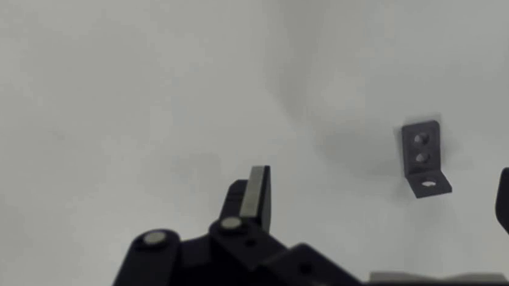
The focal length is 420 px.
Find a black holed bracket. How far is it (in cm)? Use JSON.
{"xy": [429, 184], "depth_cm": 18.3}
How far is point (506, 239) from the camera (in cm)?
20.7
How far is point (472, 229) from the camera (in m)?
0.204
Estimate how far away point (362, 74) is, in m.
0.168
